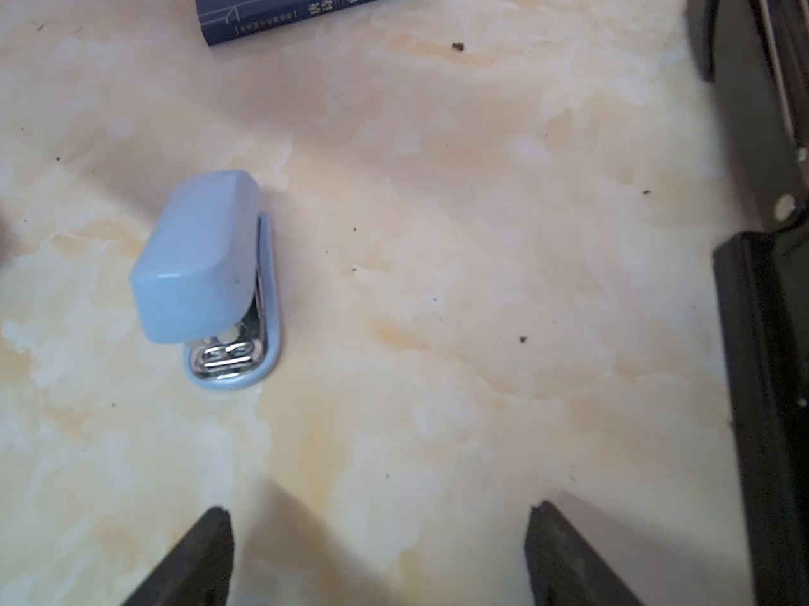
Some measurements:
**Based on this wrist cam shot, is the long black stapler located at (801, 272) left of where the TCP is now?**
no

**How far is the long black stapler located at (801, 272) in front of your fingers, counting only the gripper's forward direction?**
3.0 centimetres

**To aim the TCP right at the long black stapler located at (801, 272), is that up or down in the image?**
up

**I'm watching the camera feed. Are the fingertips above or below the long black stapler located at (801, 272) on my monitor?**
below

